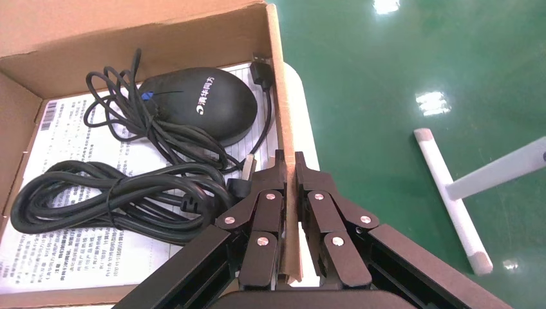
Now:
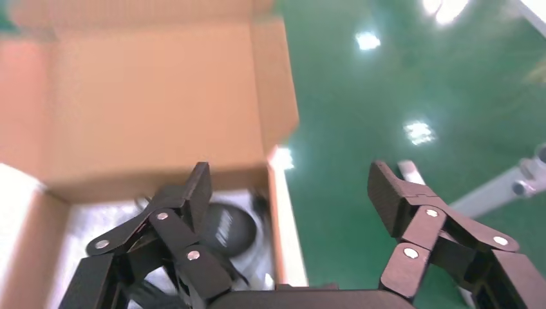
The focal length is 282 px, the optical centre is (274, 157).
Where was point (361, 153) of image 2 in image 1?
[375, 121]
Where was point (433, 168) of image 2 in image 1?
[450, 137]
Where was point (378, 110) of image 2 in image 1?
[395, 76]
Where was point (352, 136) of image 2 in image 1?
[367, 102]
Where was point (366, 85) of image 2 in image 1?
[384, 49]
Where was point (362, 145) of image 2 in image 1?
[376, 113]
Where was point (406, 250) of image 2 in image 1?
on the gripper
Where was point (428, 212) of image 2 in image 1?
on the gripper
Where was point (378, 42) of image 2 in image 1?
[398, 2]
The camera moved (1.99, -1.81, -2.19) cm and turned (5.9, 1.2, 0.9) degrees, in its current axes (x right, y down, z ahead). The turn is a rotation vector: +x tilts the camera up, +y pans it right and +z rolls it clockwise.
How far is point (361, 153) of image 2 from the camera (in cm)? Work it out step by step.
In image 1: (375, 121)
Lens distortion: small
Without the rotation = (375, 121) rotated by (-5.9, -1.2, -0.9) degrees = (367, 149)
Disparity in x = 367 - 361 = 6 px, too small to triangulate
Depth by eye ≈ 114.0 cm
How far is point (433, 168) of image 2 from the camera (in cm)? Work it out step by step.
In image 1: (450, 137)
Lens distortion: small
Without the rotation = (450, 137) rotated by (-5.9, -1.2, -0.9) degrees = (441, 163)
Disparity in x = 441 - 433 = 8 px, too small to triangulate
Depth by eye ≈ 111.4 cm
